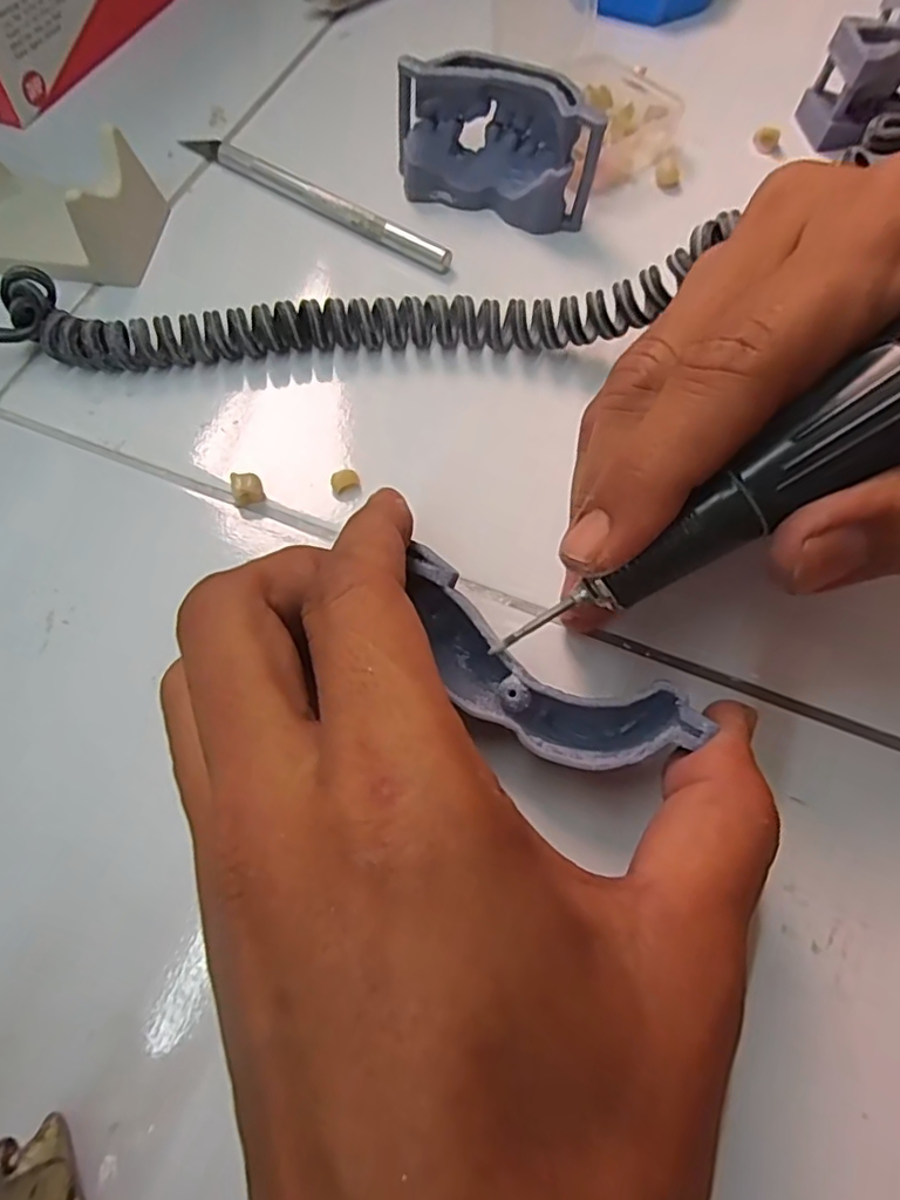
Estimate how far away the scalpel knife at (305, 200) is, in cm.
26.5
